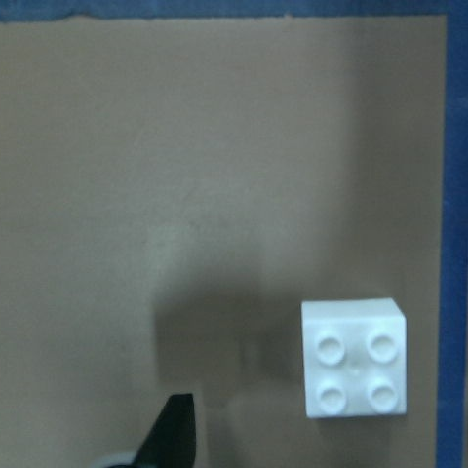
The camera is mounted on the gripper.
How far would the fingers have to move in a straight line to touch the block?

2.1 cm

